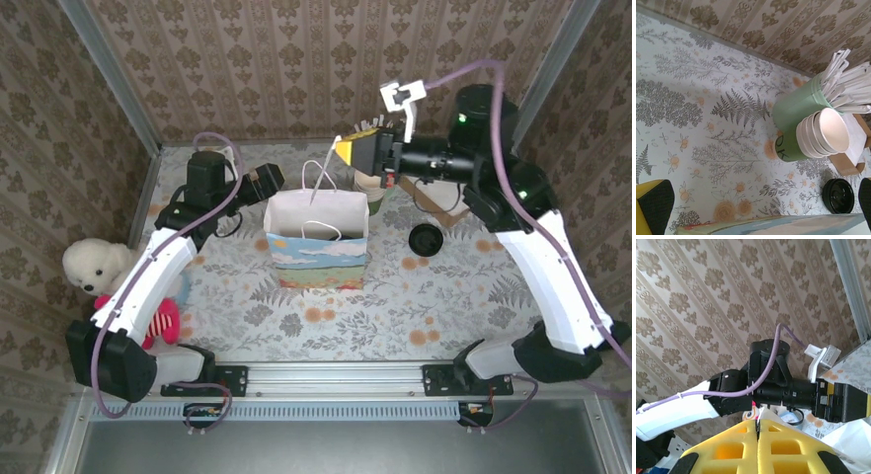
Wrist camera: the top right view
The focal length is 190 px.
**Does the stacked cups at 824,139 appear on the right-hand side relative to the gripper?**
yes

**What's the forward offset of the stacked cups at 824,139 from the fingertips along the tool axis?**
~20.8 cm

